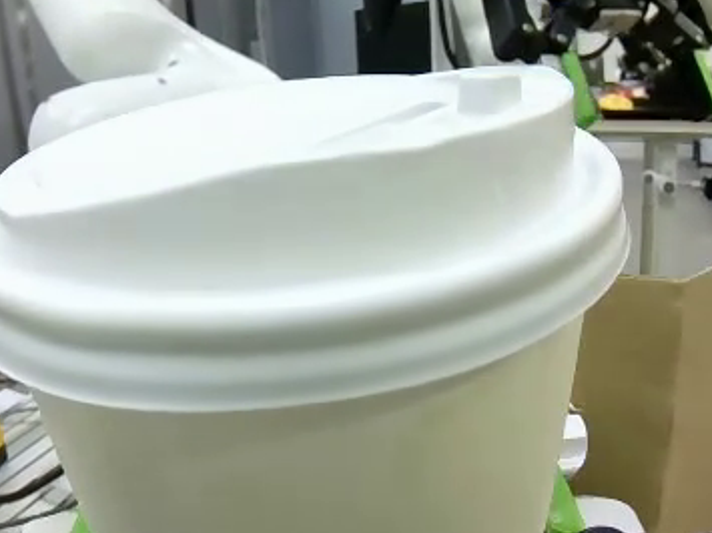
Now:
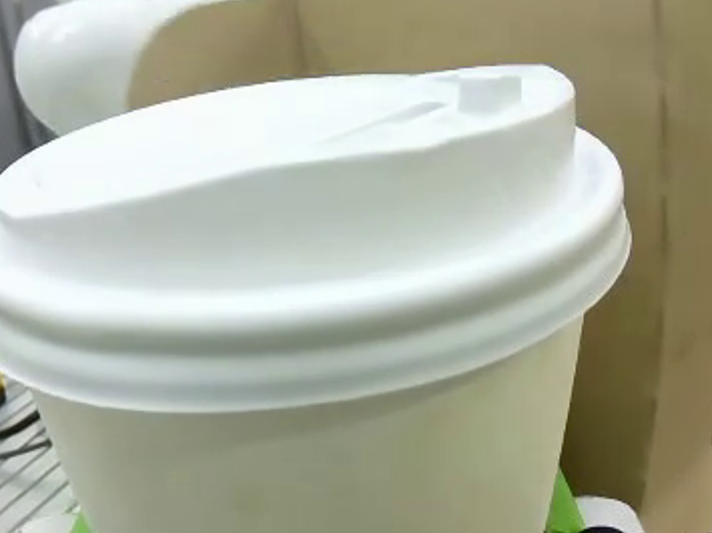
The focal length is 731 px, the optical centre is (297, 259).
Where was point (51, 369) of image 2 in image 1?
on the gripper
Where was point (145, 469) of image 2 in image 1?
on the gripper
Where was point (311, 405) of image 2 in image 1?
on the gripper
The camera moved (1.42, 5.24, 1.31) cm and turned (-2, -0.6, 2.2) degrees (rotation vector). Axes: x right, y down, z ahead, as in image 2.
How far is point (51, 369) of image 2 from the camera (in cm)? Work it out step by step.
In image 1: it moves with the camera, so can't triangulate
Estimated depth ≈ 6.8 cm
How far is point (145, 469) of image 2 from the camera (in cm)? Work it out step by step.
In image 1: it moves with the camera, so can't triangulate
Estimated depth ≈ 7.2 cm
